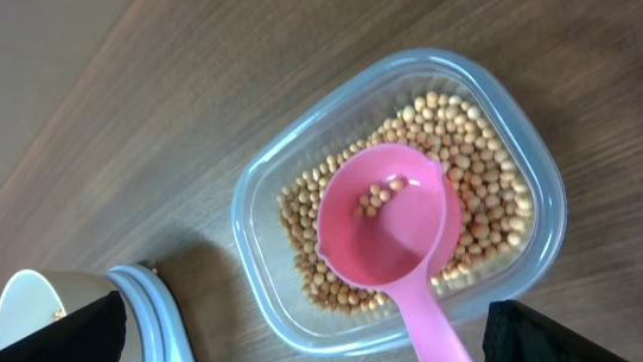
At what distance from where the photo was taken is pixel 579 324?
19.7 centimetres

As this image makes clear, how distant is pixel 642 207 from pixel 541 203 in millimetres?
82

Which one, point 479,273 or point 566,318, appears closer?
point 479,273

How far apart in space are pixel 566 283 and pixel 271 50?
0.839 feet

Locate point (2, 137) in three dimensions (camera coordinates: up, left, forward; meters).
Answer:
(0.062, 0.453, 0.528)

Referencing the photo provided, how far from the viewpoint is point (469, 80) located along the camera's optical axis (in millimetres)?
159

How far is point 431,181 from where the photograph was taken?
0.637 feet

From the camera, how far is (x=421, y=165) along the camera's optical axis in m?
0.190

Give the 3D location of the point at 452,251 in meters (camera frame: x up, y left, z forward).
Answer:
(-0.033, -0.061, 0.182)

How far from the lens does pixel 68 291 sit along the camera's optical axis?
0.298 meters

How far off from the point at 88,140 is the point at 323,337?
41.9cm

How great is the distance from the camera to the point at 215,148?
0.344m

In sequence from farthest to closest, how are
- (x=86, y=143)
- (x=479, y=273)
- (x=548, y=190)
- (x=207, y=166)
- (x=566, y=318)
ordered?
(x=86, y=143)
(x=207, y=166)
(x=566, y=318)
(x=479, y=273)
(x=548, y=190)

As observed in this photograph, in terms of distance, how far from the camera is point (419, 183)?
20.7 centimetres

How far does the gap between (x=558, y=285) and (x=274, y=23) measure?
0.871ft

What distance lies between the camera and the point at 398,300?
0.170 m

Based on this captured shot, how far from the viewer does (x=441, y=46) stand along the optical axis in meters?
0.236

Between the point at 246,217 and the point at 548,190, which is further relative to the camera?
the point at 246,217

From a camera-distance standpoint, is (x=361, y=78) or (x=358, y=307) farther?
(x=358, y=307)

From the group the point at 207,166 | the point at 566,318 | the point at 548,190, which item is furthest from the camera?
the point at 207,166

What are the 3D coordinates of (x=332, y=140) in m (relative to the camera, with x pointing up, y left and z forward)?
(0.023, -0.006, 0.217)

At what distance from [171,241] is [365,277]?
0.249 m

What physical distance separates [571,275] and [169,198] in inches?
13.16
